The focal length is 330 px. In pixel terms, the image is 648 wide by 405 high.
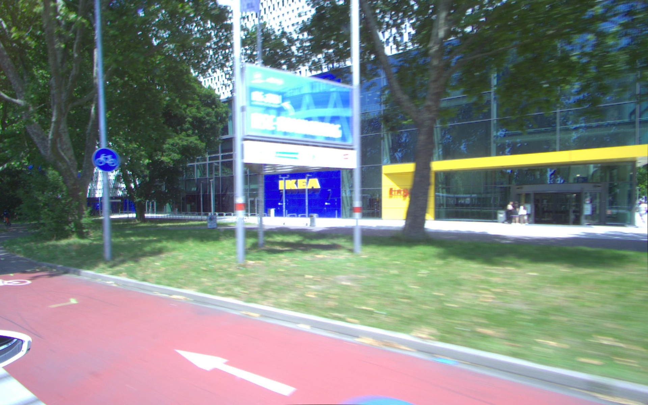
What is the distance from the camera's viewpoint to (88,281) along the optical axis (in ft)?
23.0

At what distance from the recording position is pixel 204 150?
32694 mm

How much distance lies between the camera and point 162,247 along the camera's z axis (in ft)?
33.3

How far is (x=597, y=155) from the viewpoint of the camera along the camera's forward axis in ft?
72.5

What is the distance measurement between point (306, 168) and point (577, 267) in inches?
272

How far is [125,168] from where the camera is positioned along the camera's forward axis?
25600mm

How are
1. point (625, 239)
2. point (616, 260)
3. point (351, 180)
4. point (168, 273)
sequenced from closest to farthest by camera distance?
point (168, 273) < point (616, 260) < point (625, 239) < point (351, 180)

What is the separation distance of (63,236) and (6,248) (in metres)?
1.87

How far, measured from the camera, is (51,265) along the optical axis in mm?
8791

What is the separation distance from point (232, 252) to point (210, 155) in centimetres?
3343

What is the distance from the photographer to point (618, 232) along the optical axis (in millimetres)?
19521

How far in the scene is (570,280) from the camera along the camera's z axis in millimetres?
5623

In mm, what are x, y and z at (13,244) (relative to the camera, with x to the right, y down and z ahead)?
(-10895, 1213, 11604)

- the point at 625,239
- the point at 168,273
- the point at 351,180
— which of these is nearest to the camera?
the point at 168,273

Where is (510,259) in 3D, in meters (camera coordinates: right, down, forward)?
(4.38, 1.15, 7.81)

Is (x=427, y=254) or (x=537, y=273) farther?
(x=427, y=254)

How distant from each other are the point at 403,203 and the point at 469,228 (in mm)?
8719

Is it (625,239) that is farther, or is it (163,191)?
(163,191)

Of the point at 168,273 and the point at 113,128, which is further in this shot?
the point at 113,128

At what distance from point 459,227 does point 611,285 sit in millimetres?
19288

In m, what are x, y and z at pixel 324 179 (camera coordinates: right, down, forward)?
(0.06, -3.02, 35.92)

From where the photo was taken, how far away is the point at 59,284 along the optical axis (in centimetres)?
675

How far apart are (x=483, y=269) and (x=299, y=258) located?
4178 millimetres
